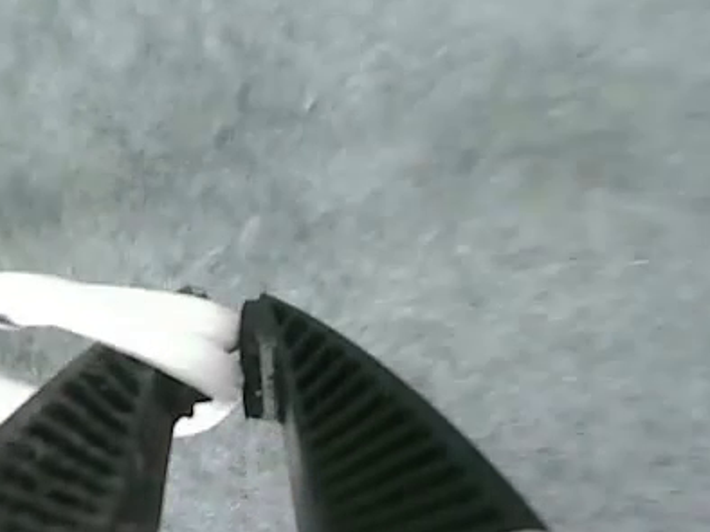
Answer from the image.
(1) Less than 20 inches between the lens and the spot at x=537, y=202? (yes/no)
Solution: yes
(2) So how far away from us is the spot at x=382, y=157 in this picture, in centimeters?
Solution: 20 centimeters
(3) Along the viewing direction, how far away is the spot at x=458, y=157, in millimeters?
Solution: 198 millimeters
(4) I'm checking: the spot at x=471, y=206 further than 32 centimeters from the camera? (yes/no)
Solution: no
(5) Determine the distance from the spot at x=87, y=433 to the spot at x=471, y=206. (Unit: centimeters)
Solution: 12 centimeters
